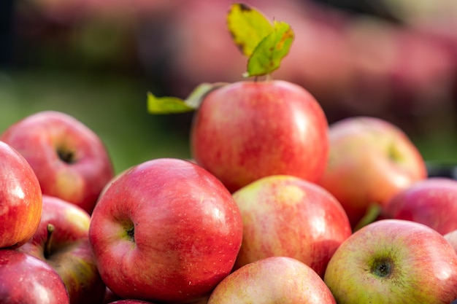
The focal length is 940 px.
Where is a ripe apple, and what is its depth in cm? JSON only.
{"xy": [259, 133], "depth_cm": 53.2}
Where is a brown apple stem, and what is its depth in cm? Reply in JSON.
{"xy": [49, 240], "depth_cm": 46.0}
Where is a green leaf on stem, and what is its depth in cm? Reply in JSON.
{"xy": [180, 103], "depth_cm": 54.6}
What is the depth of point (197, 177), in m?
0.456
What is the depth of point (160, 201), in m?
0.438
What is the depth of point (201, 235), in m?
0.436
